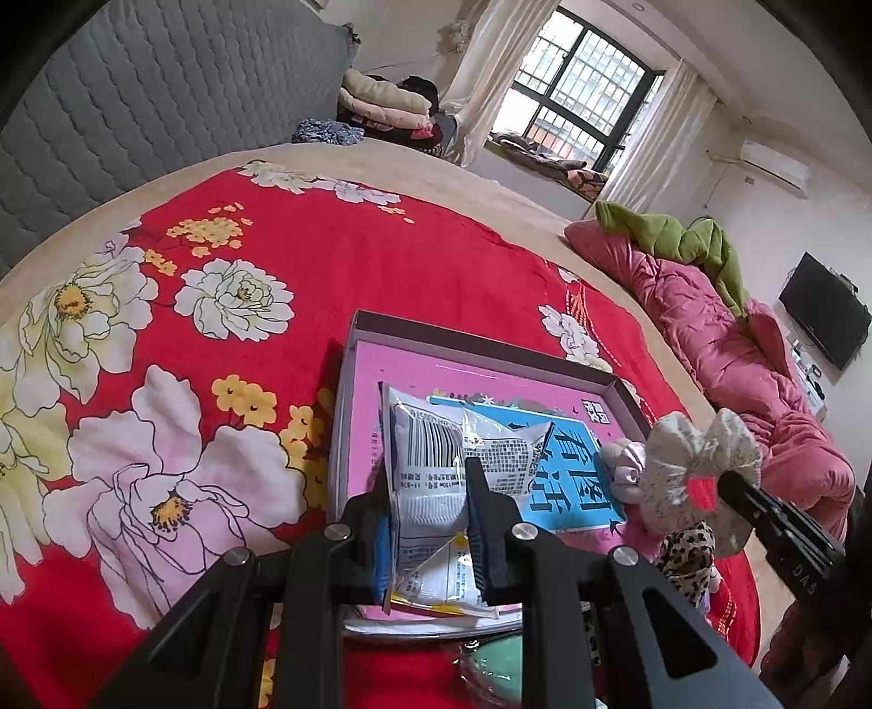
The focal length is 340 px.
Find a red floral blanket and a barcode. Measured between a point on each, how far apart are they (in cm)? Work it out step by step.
Red floral blanket: pixel (168, 382), depth ~ 16.0 cm
Barcode: pixel (434, 439), depth ~ 10.1 cm
Difference in the image plane ~ 16.5 cm
Depth difference = 16.0 - 10.1 = 5.9 cm
Total distance = sqrt(difference in the image plane**2 + depth difference**2) = sqrt(16.5**2 + 5.9**2) = 17.5 cm
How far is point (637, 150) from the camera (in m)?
2.009
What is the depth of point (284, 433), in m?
0.178
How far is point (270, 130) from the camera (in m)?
0.700
